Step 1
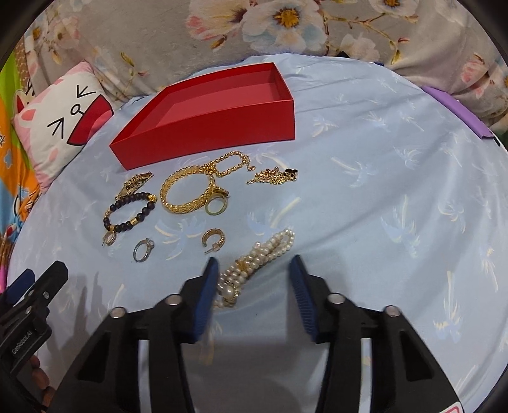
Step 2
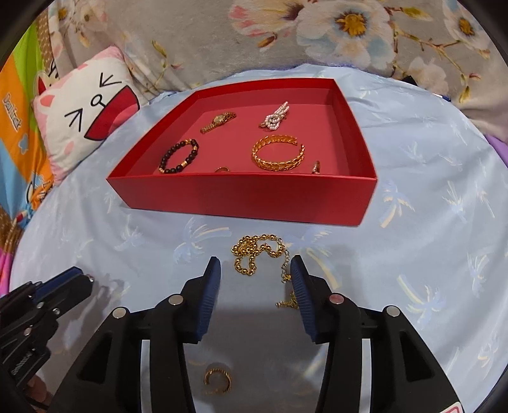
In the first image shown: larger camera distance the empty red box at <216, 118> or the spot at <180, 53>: spot at <180, 53>
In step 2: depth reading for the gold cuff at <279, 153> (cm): 20.8
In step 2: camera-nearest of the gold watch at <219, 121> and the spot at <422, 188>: spot at <422, 188>
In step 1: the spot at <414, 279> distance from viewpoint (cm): 9.8
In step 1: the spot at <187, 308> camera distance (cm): 7.5
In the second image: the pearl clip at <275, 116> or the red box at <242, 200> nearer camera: red box
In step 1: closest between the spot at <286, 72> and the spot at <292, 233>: spot at <292, 233>
